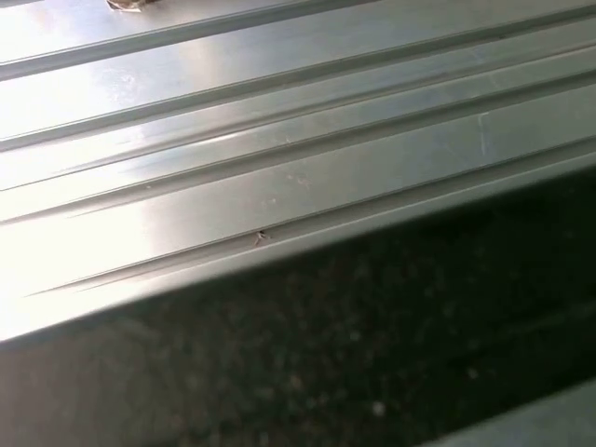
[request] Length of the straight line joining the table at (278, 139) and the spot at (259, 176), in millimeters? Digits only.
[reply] 23
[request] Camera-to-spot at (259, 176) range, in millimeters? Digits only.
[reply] 196
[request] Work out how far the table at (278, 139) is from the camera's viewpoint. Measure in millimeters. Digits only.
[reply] 198
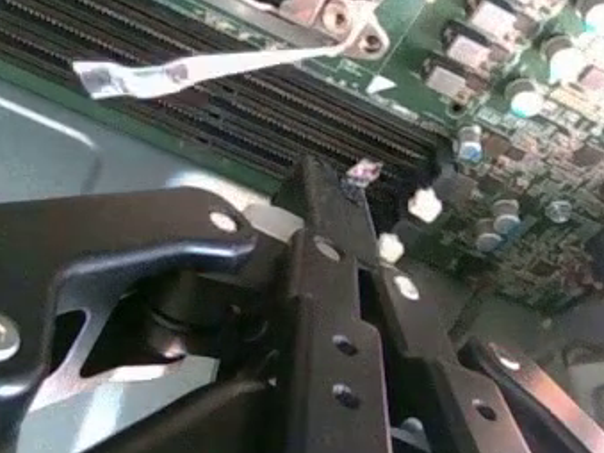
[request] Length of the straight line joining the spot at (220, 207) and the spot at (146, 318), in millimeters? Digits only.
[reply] 22
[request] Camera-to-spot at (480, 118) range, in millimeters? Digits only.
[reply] 209
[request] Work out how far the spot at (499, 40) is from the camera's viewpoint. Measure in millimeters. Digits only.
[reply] 191
